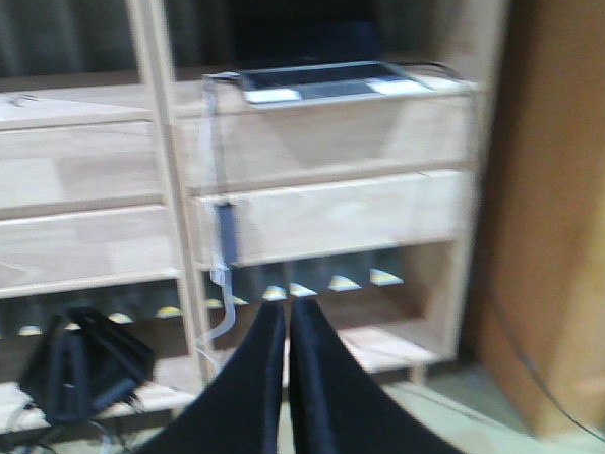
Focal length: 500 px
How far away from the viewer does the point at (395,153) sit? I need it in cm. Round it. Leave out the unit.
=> 95
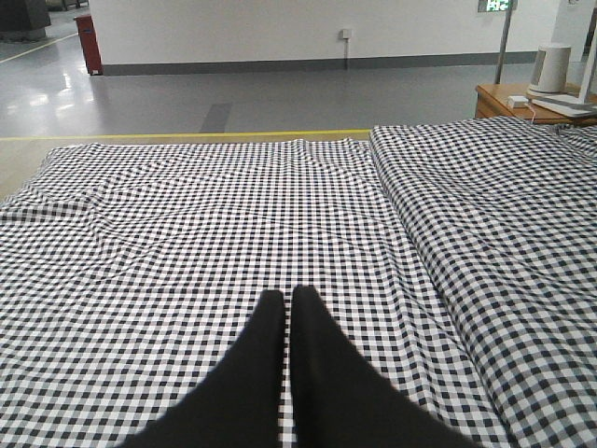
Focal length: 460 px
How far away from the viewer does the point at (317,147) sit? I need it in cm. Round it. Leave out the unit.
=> 145
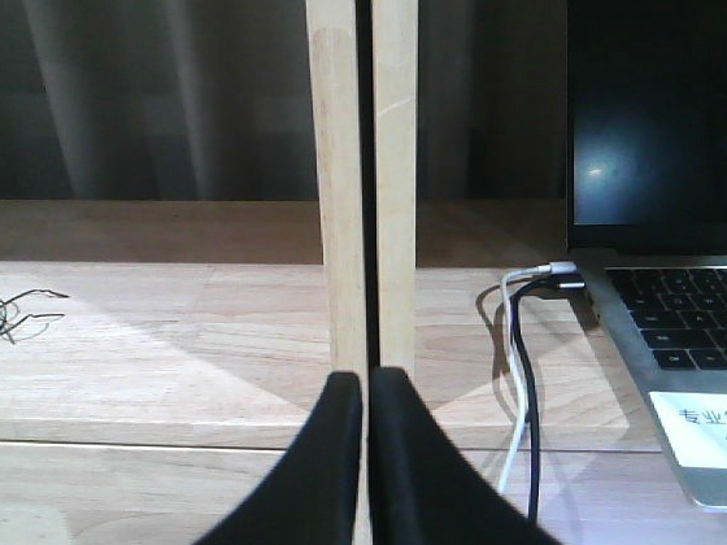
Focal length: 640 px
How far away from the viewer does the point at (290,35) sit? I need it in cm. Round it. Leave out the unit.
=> 62
